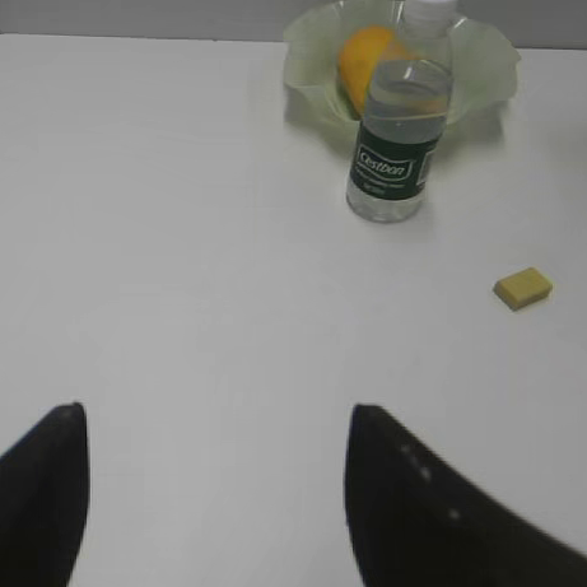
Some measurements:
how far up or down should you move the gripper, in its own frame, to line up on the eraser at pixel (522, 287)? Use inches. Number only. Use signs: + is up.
-3.4

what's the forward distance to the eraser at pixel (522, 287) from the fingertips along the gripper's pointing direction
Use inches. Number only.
12.0

